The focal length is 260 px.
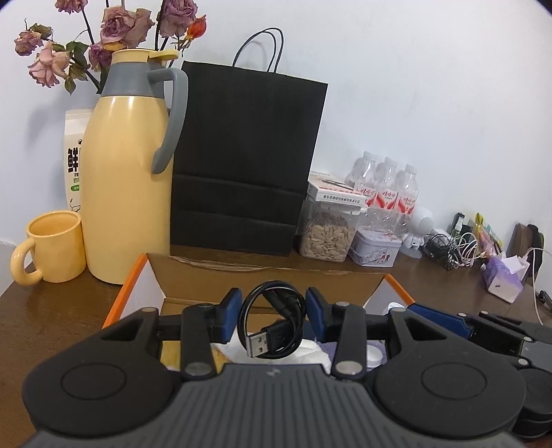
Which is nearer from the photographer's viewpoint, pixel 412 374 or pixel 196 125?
pixel 412 374

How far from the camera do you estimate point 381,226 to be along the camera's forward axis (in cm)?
57.9

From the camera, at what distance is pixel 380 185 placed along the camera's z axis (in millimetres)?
560

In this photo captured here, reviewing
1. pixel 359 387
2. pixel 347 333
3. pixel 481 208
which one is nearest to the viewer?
pixel 359 387

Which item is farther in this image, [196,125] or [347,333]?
[196,125]

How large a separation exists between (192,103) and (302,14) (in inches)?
12.74

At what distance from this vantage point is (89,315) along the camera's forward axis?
243 mm

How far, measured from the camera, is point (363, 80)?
489 mm

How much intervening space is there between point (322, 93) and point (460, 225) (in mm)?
604

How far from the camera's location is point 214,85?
1.226 feet

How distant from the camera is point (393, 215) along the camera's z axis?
576 millimetres

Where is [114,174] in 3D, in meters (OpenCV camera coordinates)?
(-0.188, -0.066, 0.256)

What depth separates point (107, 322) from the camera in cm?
16.4

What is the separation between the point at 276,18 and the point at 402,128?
0.393 m

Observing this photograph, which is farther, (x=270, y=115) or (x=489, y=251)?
(x=489, y=251)

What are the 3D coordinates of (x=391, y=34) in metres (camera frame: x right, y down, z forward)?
(0.283, -0.476, 0.442)

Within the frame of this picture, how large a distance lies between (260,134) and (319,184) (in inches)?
5.23

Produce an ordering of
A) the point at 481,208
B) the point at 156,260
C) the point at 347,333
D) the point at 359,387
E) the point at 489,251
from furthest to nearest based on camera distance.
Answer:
the point at 481,208
the point at 489,251
the point at 156,260
the point at 347,333
the point at 359,387

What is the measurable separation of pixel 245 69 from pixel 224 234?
29.5 centimetres

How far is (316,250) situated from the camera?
0.495 metres

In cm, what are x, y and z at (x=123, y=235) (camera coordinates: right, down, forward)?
(-19.2, 0.7, 28.6)

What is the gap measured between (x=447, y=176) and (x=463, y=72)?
335 mm

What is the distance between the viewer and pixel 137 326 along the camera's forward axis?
3.29 inches
